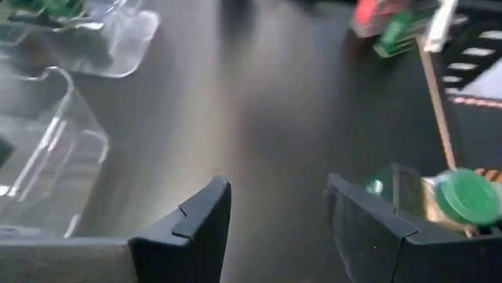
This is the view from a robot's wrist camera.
Q: lateral offset of the spot at <463, 196> from the gripper fingers? No need to be exact.
A: right: 0.16 meters
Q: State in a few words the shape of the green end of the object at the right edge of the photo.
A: round, like a disc
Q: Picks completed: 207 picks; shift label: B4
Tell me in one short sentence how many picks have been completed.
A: 207 picks have been completed.
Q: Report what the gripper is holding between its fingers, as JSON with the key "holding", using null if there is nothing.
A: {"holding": null}
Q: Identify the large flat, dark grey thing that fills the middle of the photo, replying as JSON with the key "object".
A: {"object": "tabletop"}
